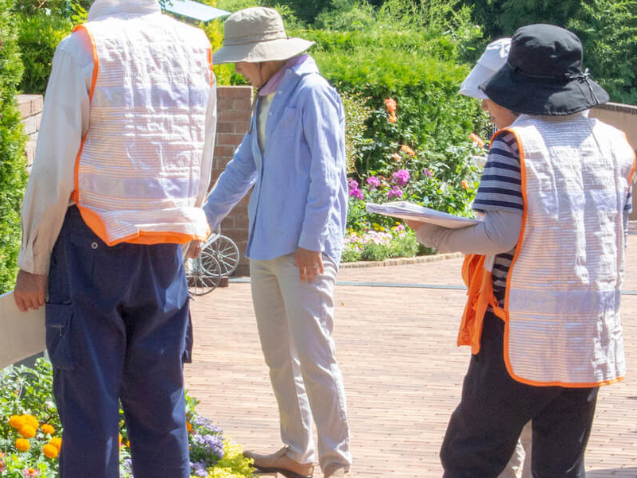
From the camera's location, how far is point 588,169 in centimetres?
380

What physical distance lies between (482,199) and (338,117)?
182 centimetres

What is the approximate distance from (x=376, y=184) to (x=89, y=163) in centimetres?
1169

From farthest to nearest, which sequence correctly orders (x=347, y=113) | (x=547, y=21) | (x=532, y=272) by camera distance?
(x=547, y=21)
(x=347, y=113)
(x=532, y=272)

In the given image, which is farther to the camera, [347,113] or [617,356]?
[347,113]

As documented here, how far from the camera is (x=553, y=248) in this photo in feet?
12.3

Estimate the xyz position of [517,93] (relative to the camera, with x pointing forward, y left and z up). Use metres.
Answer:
(3.86, -0.56, 0.41)

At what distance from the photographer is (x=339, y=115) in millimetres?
5543

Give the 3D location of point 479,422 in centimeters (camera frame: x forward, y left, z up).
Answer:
(384, -45, -52)

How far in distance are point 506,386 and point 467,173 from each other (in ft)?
42.2

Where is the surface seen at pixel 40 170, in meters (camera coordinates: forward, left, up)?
(4.11, 0.83, 0.20)

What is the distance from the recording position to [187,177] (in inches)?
168

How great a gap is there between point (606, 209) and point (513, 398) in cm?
59

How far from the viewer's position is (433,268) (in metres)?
13.6

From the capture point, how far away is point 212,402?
291 inches

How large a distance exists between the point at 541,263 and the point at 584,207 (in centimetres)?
20

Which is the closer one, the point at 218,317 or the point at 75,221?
the point at 75,221

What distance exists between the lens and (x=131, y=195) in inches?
163

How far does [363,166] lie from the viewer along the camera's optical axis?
16.3 m

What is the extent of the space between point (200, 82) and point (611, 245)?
4.49ft

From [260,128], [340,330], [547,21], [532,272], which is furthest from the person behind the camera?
[547,21]

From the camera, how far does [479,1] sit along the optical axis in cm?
3359

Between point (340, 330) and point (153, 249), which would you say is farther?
point (340, 330)
